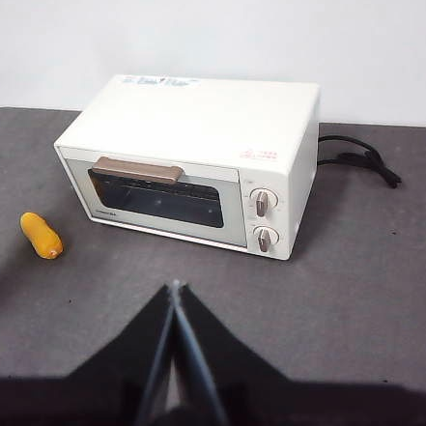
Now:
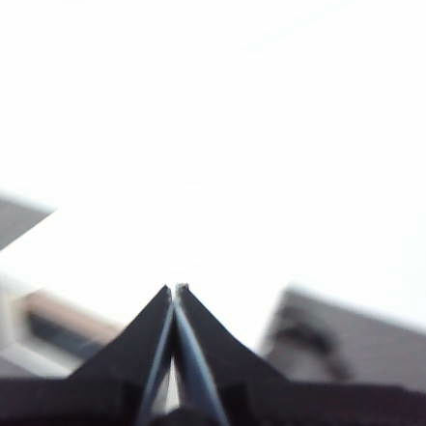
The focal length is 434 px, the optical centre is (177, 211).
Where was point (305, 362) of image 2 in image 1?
[352, 184]
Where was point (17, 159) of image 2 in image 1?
[52, 68]
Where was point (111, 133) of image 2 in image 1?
[129, 15]
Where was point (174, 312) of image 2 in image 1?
on the gripper
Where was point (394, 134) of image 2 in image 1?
out of view
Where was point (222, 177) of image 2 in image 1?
[244, 29]
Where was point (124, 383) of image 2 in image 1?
on the gripper
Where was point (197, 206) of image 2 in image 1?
[226, 67]
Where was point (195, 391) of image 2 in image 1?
on the gripper
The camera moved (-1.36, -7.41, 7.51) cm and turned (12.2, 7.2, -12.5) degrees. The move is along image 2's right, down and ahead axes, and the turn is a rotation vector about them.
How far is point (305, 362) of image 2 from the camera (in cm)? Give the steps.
Same point in image 1: (352, 184)
Lens distortion: small
Corrected for the turn = (352, 184) rotated by (-12.2, -7.2, 12.5) degrees = (286, 308)
Parallax in y = 308 - 362 = -54 px
Pixels from centre = 308 - 211 = 97 px
Depth = (focal length × move down - pixels from centre × move ahead) / parallax = (434 × (-7.41) - 97 × 7.51) / (-54) = (-3215.94 - 728.47) / (-54) = -3944.41 / (-54) = 73.0 cm
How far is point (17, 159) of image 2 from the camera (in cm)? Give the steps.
Same point in image 1: (52, 68)
Lens distortion: small
Corrected for the turn = (52, 68) rotated by (-12.2, -7.2, 12.5) degrees = (23, 132)
Parallax in y = 132 - 159 = -27 px
Pixels from centre = 132 - 211 = -79 px
Depth = (focal length × move down - pixels from centre × move ahead) / parallax = (434 × (-7.41) - (-79) × 7.51) / (-27) = (-3215.94 - (-593.29)) / (-27) = -2622.65 / (-27) = 97.1 cm
